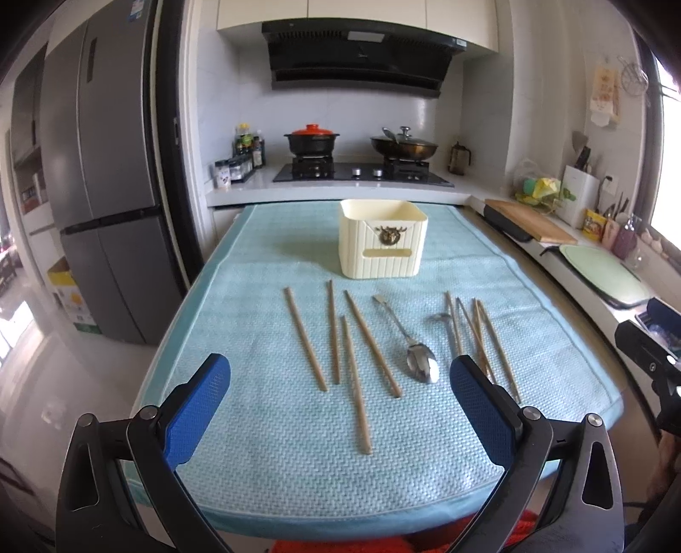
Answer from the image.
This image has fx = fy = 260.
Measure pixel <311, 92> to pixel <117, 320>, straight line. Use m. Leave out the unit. 1.654
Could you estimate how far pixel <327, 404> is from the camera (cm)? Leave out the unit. 29.1
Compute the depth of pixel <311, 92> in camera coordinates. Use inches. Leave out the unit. 44.0
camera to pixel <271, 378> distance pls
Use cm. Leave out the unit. 32.2
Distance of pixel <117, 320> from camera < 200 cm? yes
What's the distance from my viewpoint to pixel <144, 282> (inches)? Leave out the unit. 37.9
